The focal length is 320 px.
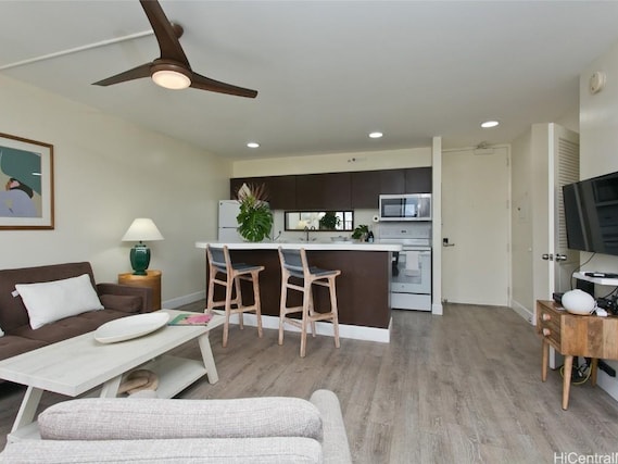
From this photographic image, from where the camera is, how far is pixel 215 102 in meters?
3.21

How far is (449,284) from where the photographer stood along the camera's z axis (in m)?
5.12

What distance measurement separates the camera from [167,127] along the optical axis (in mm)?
4016

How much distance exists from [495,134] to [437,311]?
2486 millimetres

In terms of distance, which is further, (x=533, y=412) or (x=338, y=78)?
(x=338, y=78)

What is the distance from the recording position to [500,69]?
102 inches

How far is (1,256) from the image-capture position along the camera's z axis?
2.61 metres

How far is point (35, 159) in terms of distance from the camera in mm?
2841

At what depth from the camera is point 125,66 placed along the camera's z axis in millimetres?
2499

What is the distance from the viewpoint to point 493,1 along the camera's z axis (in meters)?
1.83

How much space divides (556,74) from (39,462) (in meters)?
3.74

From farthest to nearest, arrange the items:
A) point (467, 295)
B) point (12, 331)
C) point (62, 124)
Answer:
point (467, 295), point (62, 124), point (12, 331)

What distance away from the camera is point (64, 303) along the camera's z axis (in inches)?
102

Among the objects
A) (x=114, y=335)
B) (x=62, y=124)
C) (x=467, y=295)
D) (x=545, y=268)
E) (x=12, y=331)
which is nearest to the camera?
(x=114, y=335)

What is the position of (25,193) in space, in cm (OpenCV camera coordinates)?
(-256, -34, 277)

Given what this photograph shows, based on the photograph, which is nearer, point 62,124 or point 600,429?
point 600,429

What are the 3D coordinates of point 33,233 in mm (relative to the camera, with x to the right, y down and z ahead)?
(-2546, 10, 2825)

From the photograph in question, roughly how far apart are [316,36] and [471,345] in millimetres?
3105

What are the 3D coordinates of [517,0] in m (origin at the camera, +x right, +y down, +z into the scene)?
(1.16, -1.29, 1.83)

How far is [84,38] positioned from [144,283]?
7.69 feet

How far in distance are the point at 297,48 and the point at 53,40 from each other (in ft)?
5.53

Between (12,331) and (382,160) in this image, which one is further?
(382,160)

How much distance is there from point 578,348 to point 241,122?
3.67 meters
